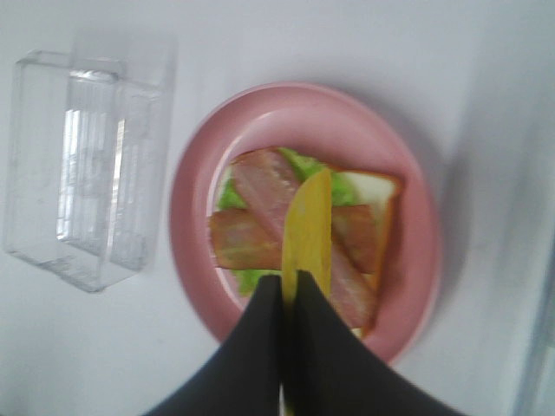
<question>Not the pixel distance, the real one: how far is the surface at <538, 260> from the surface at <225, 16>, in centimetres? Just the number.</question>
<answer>28.0</answer>
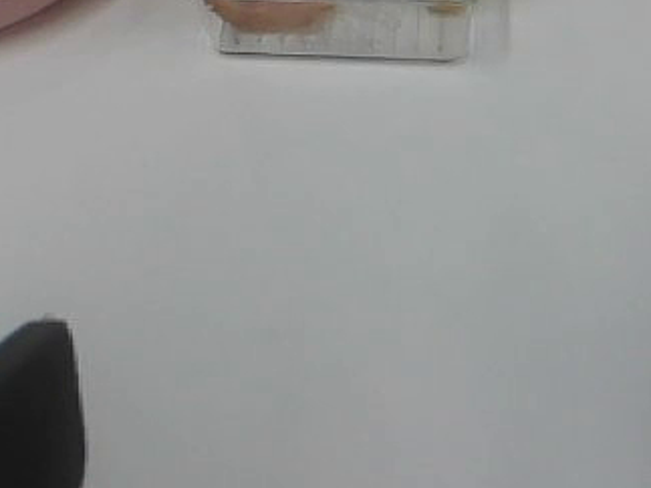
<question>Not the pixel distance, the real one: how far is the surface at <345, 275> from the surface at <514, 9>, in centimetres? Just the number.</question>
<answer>17.0</answer>
